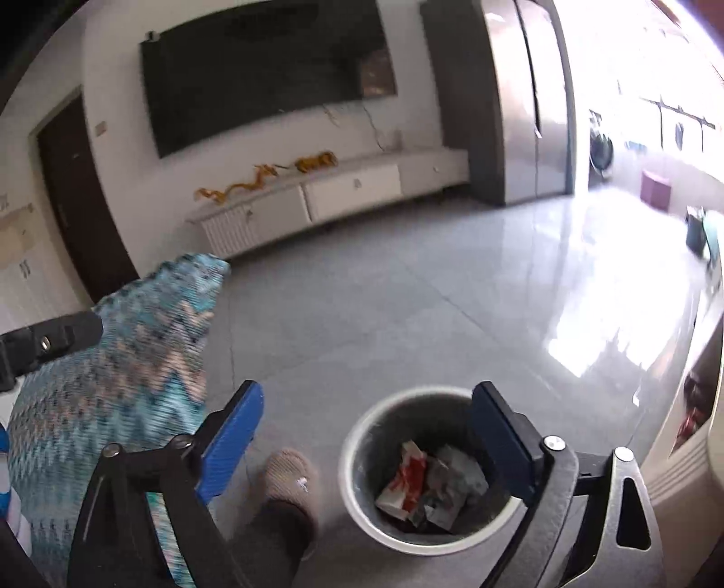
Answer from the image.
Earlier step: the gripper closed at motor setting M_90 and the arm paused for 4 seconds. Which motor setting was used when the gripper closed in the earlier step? The gripper closed at motor setting M_90.
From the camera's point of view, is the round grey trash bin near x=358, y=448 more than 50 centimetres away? No.
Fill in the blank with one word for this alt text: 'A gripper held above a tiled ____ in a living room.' floor
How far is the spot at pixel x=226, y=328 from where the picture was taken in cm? 105.0 centimetres.
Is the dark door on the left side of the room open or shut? Shut
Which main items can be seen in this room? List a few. Television, long low cabinet, refrigerator, trash bin, patterned fabric
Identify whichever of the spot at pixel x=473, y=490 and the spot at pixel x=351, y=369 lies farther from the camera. The spot at pixel x=351, y=369.
